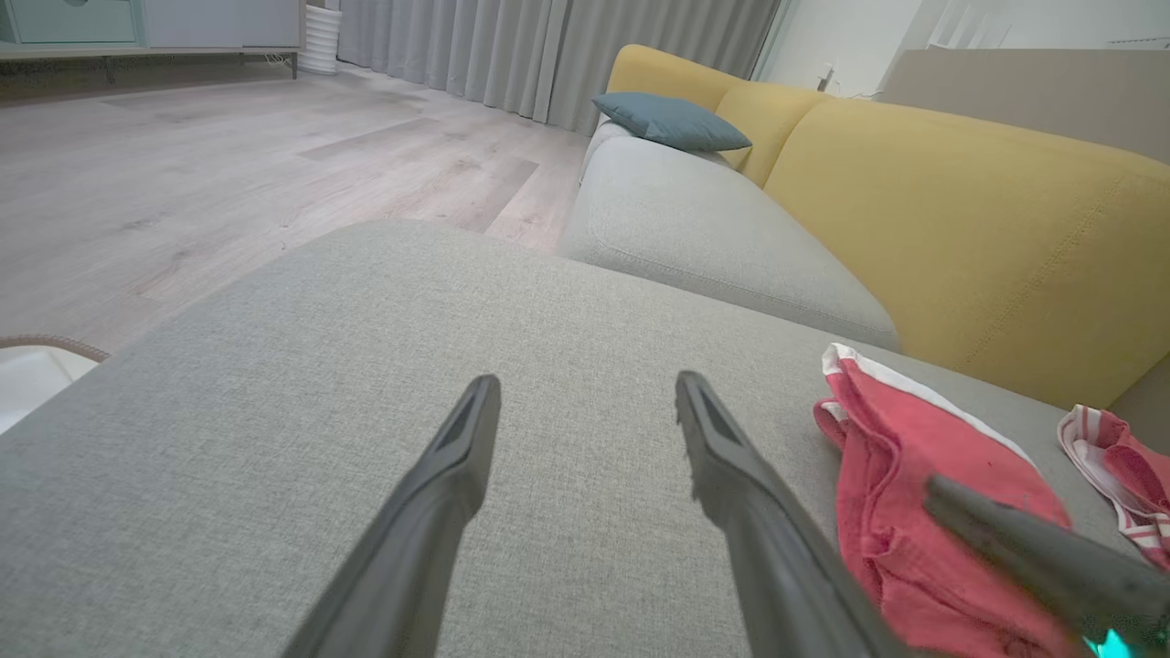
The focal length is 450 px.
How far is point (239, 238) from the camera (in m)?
1.01
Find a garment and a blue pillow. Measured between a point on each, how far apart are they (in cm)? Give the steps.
Garment: pixel (913, 476), depth ≈ 22.8 cm
Blue pillow: pixel (671, 122), depth ≈ 160.9 cm
Difference across the image ≈ 90.1 cm
Depth difference = 160.9 - 22.8 = 138.1 cm
Total distance = √(difference across the image² + depth difference²) = √(90.1² + 138.1²) = 164.9 cm
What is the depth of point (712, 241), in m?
0.72
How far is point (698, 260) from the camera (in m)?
0.68
